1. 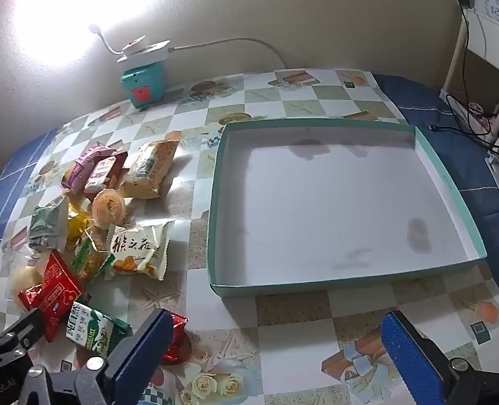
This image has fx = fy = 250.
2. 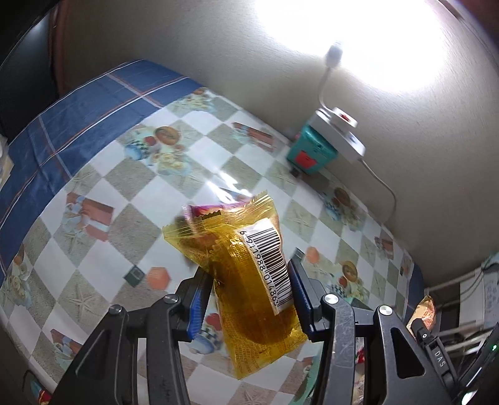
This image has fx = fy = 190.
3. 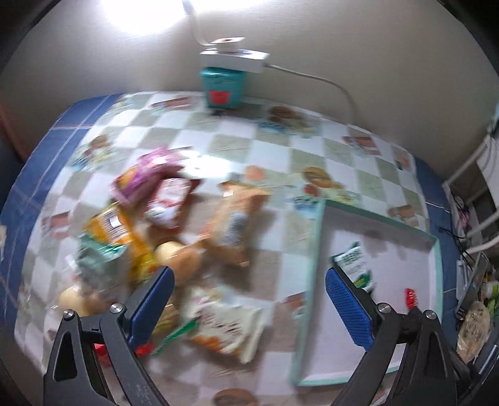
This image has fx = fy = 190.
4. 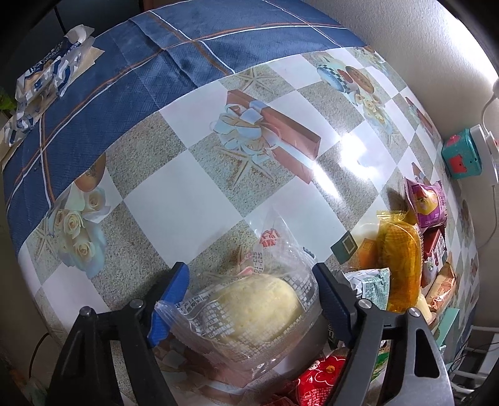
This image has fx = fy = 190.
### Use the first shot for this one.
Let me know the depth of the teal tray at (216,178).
about 28.0 centimetres

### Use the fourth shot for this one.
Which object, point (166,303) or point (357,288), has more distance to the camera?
point (357,288)

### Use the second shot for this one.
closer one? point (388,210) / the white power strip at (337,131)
the white power strip at (337,131)

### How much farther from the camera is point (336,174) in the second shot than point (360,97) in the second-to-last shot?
10.8 centimetres

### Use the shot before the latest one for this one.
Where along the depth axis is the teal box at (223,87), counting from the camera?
about 29.9 centimetres

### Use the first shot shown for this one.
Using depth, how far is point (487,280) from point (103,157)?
about 56.2 centimetres

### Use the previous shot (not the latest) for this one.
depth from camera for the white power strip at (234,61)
about 25.7 centimetres

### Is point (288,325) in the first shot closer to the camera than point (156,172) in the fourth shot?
no

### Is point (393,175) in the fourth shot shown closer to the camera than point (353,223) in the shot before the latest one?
yes

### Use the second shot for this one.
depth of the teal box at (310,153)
about 34.4 centimetres

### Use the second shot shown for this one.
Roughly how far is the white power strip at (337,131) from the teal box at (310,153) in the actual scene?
about 7.3 centimetres

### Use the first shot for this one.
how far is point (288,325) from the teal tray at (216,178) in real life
about 17.3 centimetres

